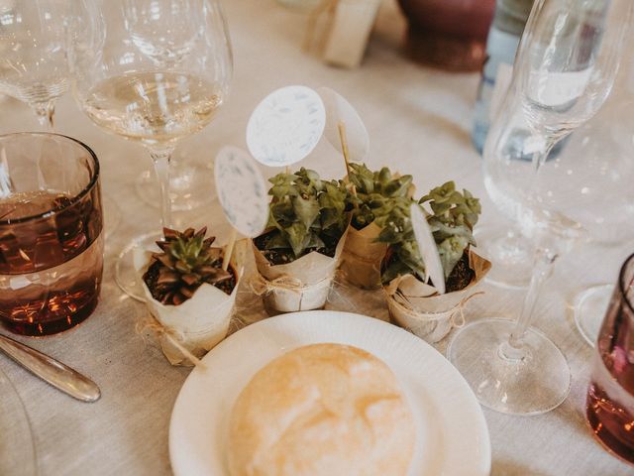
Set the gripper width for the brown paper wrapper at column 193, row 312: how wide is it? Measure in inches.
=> Around 2.4 in, I'd say.
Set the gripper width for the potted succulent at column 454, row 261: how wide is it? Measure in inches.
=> Around 2.2 in, I'd say.
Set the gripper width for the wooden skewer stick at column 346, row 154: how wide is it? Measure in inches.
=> Around 0.1 in, I'd say.
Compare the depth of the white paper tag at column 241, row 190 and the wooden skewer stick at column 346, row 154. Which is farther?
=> The wooden skewer stick sits farther back.
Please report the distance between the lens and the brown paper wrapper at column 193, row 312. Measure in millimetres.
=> 495 mm from the camera.
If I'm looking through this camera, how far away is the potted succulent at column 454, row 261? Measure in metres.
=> That's 0.514 m.
